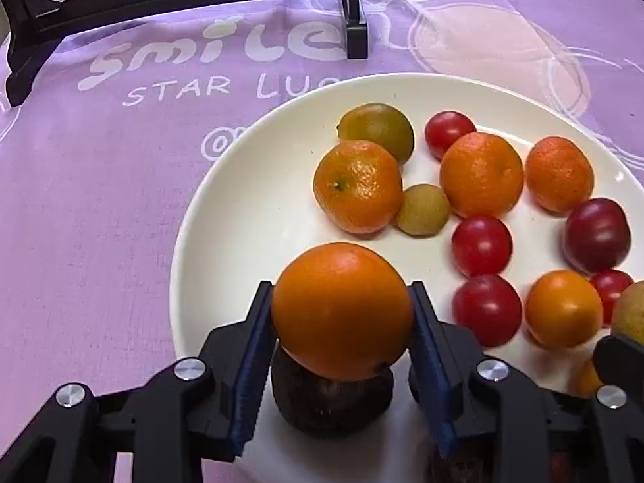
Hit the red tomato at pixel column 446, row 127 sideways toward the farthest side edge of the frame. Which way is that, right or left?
left

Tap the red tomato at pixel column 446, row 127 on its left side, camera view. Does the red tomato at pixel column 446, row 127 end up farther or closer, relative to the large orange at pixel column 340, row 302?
farther

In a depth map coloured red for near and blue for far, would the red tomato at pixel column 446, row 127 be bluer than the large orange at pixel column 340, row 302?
yes

